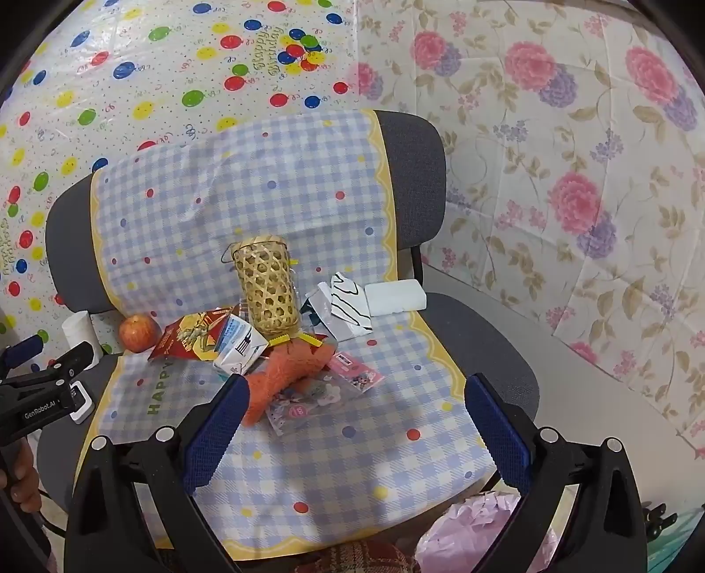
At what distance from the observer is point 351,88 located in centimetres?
61.2

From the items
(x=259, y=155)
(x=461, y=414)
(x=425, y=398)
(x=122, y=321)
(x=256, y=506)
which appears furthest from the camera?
(x=122, y=321)

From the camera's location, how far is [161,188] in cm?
33.3

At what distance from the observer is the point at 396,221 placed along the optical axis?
47.9cm

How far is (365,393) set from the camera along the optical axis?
0.33 metres

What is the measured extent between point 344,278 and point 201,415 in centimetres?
43.7

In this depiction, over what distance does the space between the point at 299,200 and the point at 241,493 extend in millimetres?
431

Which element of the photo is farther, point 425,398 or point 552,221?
point 552,221

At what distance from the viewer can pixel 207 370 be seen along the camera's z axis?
35.3 centimetres

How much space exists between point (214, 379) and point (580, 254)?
2.113 ft

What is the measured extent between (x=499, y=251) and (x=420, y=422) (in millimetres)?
414

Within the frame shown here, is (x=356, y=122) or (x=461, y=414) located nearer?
(x=461, y=414)

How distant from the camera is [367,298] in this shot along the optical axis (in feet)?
1.59

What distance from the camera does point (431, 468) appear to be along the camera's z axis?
241mm

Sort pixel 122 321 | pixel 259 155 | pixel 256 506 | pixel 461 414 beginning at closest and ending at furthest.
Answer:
1. pixel 256 506
2. pixel 461 414
3. pixel 259 155
4. pixel 122 321

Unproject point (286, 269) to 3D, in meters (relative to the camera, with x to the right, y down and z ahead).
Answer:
(-0.104, -0.047, 0.398)

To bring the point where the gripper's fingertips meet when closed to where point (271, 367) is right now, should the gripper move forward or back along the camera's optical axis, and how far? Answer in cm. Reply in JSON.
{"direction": "forward", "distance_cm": 15.6}

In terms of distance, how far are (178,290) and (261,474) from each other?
0.34m

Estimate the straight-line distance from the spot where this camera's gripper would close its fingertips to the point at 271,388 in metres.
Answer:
0.18

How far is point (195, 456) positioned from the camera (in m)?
0.06

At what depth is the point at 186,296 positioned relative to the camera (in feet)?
1.37

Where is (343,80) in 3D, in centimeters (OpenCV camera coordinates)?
(-3.6, -62.8, 58.4)

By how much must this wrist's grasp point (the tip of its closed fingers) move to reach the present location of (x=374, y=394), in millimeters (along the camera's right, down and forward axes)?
(23, 81, 198)

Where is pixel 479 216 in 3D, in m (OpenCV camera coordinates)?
(0.270, -0.186, 0.530)

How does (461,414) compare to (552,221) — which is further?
(552,221)

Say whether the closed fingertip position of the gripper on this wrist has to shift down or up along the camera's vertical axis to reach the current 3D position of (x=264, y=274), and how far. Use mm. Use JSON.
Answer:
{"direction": "up", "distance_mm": 74}

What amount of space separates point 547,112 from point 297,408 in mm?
610
